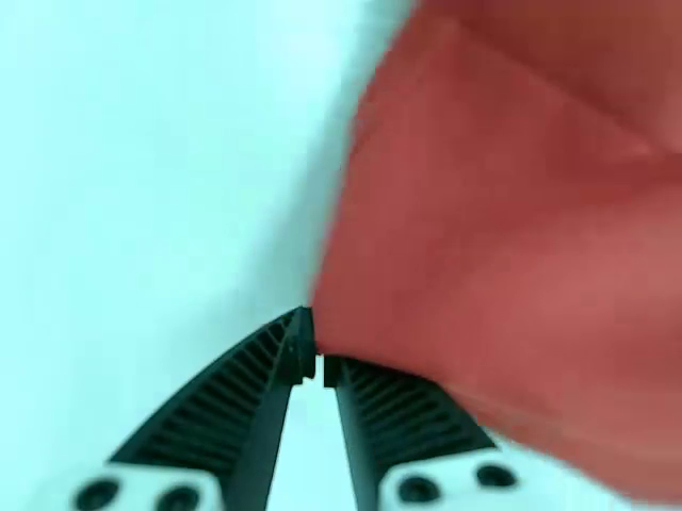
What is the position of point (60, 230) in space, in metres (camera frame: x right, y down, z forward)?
(-0.110, -0.010, 0.189)

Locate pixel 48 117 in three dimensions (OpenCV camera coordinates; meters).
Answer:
(-0.110, -0.052, 0.182)

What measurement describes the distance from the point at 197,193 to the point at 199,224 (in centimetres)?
1.1

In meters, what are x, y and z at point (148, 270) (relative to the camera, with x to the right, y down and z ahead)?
(-0.073, 0.006, 0.183)

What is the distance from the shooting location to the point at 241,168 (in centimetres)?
16.8

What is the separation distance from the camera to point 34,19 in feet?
0.580

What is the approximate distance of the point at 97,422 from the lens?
200 mm

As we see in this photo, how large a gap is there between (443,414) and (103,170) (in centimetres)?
15.3

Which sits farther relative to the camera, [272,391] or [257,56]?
[257,56]

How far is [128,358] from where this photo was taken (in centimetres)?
19.2

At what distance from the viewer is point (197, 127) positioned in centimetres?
16.9

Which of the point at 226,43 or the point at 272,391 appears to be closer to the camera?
the point at 272,391

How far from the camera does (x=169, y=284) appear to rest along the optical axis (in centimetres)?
18.2

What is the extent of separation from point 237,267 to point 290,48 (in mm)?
77

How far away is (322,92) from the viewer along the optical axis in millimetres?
158

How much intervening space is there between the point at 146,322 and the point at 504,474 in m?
0.150

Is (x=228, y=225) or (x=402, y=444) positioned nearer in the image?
(x=402, y=444)

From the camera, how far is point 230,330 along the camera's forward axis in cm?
18.0

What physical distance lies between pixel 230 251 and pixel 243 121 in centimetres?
4.6

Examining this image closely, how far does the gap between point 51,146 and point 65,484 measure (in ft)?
0.498

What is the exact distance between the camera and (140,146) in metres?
0.175
